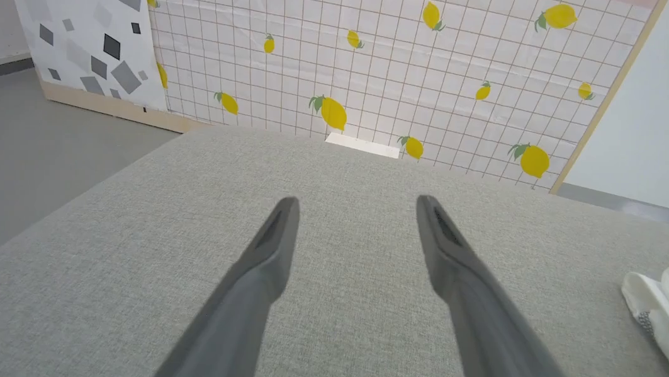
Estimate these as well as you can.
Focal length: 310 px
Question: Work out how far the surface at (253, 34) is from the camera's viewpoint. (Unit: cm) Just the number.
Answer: 85.9

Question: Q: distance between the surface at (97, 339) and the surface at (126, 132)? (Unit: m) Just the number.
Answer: 1.140

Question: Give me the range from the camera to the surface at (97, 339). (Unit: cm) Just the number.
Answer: 18.1

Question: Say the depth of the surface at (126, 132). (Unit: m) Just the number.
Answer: 1.106

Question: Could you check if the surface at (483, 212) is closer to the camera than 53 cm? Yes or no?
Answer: yes

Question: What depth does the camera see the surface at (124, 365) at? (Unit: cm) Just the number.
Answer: 17.1

